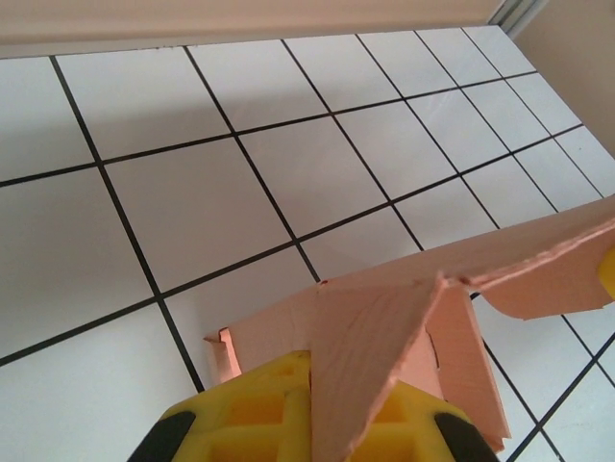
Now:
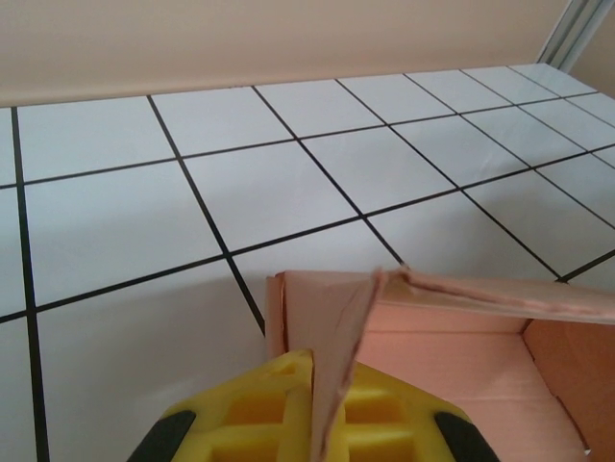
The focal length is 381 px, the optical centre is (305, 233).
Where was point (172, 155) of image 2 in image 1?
[90, 158]
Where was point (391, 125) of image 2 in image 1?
[335, 114]
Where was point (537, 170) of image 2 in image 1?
[463, 177]
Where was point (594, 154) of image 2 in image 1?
[515, 156]
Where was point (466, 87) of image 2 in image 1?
[417, 58]
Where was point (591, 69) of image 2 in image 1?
[536, 41]
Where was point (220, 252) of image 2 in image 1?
[151, 294]
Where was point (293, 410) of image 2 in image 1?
on the gripper
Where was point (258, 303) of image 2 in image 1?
[191, 354]
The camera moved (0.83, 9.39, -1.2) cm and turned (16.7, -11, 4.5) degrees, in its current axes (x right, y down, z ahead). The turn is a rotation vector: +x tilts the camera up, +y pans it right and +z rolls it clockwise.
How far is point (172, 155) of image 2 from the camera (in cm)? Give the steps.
In image 1: (90, 158)
Lens distortion: small
Without the rotation = (90, 158) rotated by (-16.7, 11, -4.5) degrees = (179, 285)
Disparity in y = 285 − 155 = 130 px
Pixels from centre = 285 − 233 = 52 px
Depth = (focal length × move down − pixels from centre × move ahead) / disparity = (381 × 9.39 − 52 × (-1.2)) / 130 = (3577.59 − (-62.4)) / 130 = 3639.99 / 130 = 28.0 cm
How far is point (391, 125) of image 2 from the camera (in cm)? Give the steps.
In image 1: (335, 114)
Lens distortion: small
Without the rotation = (335, 114) rotated by (-16.7, 11, -4.5) degrees = (403, 222)
Disparity in y = 222 − 125 = 97 px
Pixels from centre = 222 − 233 = -11 px
Depth = (focal length × move down − pixels from centre × move ahead) / disparity = (381 × 9.39 − (-11) × (-1.2)) / 97 = (3577.59 − 13.2) / 97 = 3564.39 / 97 = 36.7 cm
